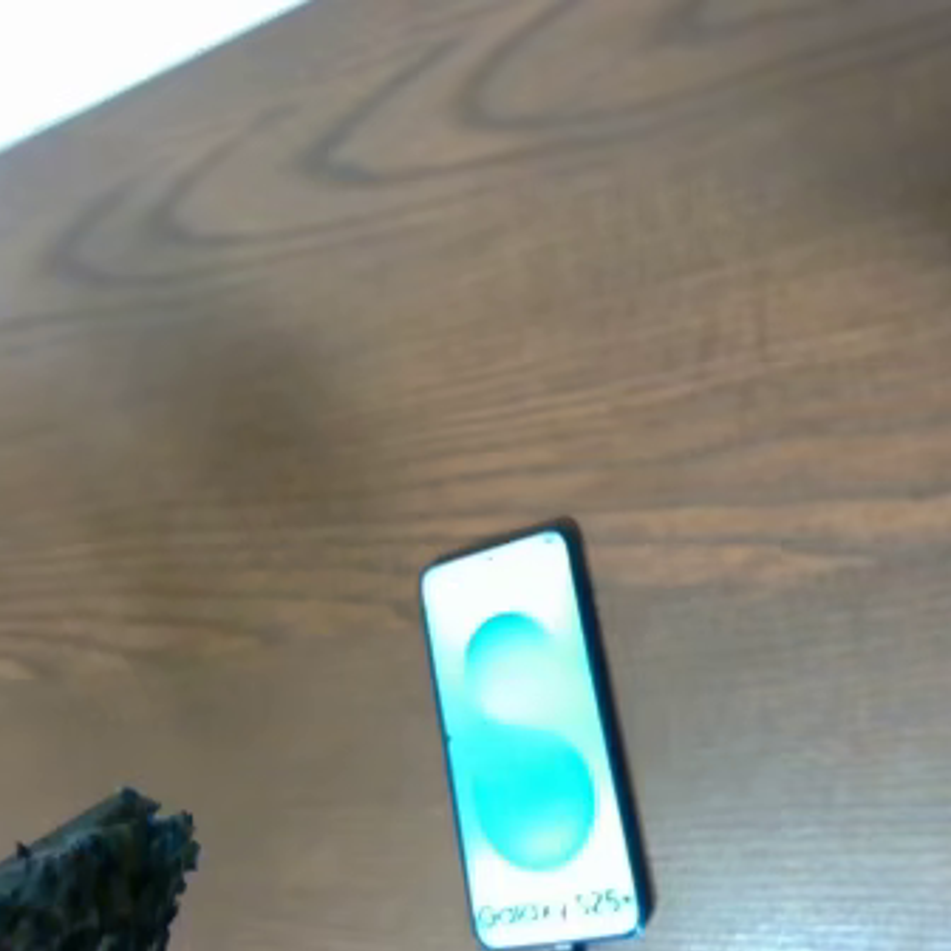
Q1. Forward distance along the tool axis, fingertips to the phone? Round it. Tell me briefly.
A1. Something like 0.21 m.

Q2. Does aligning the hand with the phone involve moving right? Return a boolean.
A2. false

